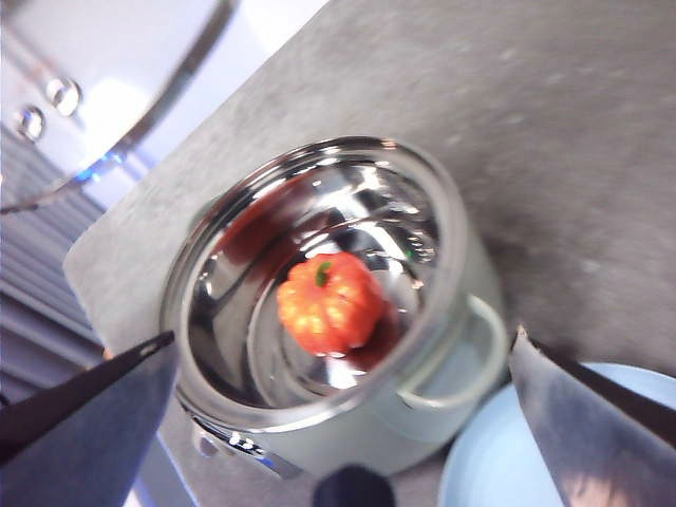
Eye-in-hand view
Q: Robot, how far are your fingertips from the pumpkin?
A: 0.212m.
